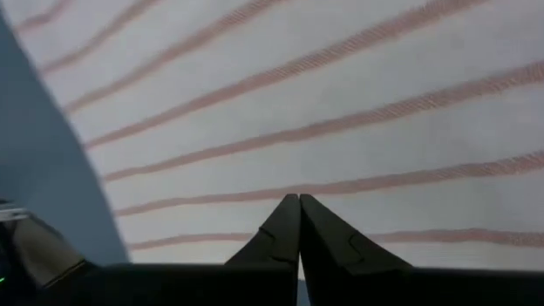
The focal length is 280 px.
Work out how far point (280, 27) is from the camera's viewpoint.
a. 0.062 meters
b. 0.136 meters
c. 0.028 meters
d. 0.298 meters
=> b
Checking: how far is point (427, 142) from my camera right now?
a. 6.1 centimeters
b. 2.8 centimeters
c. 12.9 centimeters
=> c
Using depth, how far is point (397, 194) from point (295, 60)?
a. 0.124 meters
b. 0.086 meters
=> b
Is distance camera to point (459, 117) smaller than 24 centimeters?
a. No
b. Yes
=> b
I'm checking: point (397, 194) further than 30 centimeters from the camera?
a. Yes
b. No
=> b
